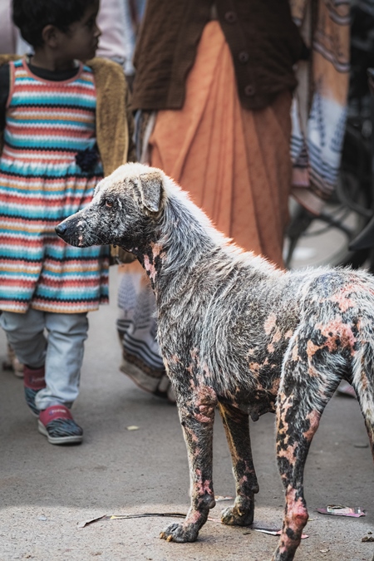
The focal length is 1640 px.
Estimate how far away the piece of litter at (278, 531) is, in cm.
559.8
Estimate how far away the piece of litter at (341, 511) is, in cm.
599.9
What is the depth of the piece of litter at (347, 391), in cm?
887.7
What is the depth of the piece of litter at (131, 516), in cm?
583.1
